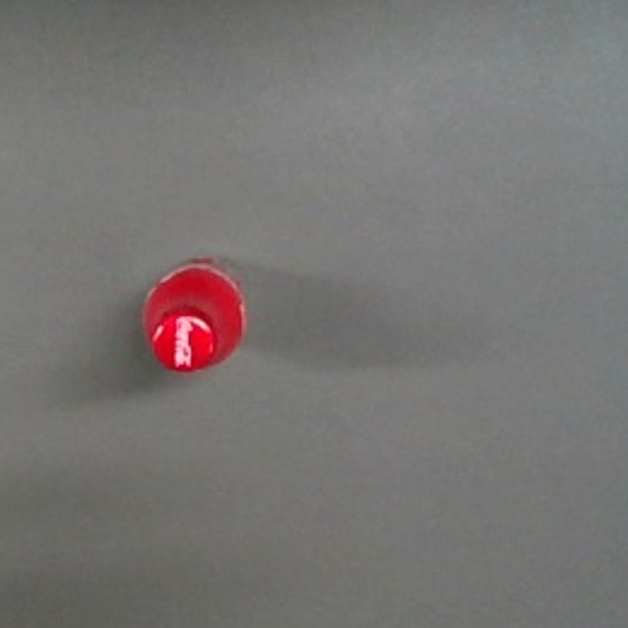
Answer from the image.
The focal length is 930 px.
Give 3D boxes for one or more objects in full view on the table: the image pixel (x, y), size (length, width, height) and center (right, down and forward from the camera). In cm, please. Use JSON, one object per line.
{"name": "red bottle", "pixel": [194, 315], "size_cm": [4.5, 4.1, 18.4], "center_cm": [-5.8, -0.5, 48.3]}

